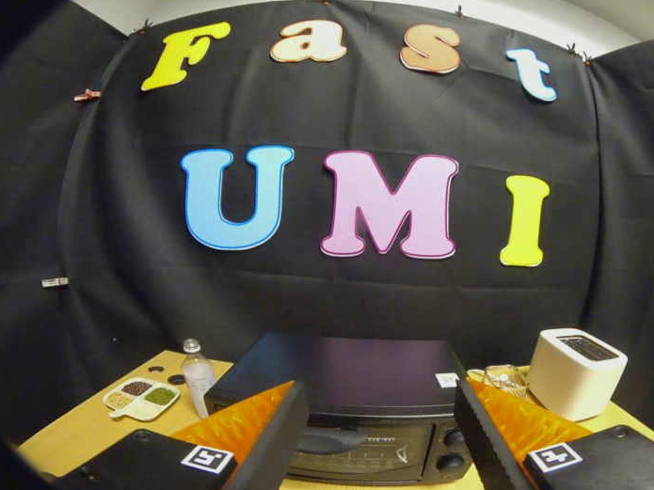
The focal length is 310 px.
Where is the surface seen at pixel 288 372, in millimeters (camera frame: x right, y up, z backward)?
(-57, -192, -376)

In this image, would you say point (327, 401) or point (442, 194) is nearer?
point (327, 401)

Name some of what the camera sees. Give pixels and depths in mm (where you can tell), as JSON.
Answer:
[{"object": "white slot toaster", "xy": [576, 371], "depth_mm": 358}, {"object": "black toaster oven", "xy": [353, 397], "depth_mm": 312}, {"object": "clear bottle", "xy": [199, 373]}]

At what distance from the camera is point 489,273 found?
2.601ft

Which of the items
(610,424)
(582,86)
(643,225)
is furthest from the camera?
(582,86)

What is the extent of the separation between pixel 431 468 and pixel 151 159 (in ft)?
3.53

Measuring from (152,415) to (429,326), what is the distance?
749mm

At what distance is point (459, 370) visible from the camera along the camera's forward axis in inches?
14.23

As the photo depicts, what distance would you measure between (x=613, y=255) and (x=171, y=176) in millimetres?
1461

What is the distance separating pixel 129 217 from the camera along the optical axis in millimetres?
794

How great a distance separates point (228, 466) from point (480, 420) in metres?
0.09

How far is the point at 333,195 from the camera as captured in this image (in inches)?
32.03

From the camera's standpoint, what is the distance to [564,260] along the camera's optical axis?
0.78m

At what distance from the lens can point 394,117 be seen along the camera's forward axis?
79.8cm

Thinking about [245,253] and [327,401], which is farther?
[245,253]

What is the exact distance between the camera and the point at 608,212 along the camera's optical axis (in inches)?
28.87

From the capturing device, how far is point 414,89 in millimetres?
796

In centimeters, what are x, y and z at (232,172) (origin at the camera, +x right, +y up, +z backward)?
(-27.0, 23.2, -82.1)
